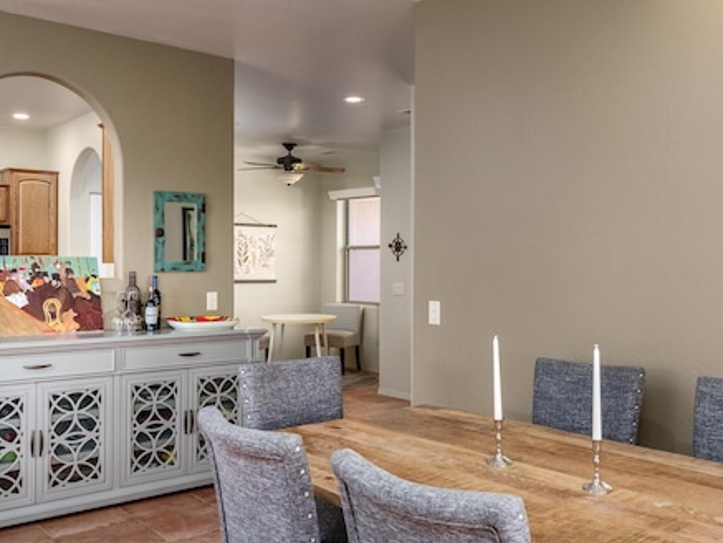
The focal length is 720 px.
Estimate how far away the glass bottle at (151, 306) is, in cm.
419.1
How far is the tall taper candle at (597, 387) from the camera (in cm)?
171.8
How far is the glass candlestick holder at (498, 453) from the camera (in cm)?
195.9
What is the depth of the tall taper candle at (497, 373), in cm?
189.8
